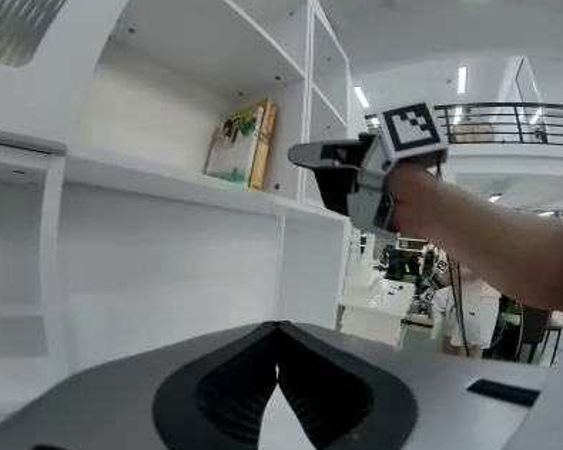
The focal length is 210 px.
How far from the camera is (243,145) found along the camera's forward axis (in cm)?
46.8

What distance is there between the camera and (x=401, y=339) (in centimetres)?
125.5

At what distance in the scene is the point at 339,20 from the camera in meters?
3.319

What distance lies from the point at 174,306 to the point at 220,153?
409 millimetres

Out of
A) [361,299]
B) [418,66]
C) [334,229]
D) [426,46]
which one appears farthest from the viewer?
[418,66]

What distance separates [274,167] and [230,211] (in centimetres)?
21.3

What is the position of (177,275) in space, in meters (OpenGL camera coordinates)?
(-0.259, -0.129, -0.501)

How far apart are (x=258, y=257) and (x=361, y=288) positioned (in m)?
1.084

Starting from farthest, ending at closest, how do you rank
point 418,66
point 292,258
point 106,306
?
point 418,66
point 292,258
point 106,306

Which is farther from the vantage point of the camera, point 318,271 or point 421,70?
point 421,70

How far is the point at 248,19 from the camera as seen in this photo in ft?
0.981

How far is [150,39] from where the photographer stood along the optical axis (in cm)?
31.7

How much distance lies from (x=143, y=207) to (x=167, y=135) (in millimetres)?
178

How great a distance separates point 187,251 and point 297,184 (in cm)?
32.1

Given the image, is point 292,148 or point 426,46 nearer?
point 292,148

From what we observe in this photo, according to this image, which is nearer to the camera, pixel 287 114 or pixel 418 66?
pixel 287 114

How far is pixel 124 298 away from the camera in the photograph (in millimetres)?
394

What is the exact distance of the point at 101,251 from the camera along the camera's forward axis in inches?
14.05

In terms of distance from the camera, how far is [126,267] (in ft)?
1.305

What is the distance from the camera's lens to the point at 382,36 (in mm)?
3289

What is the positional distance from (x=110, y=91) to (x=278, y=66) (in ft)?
1.223

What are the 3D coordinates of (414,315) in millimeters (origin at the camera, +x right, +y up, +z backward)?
(868, -597, -1243)

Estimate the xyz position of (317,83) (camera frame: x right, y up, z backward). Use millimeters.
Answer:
(149, 576, -773)
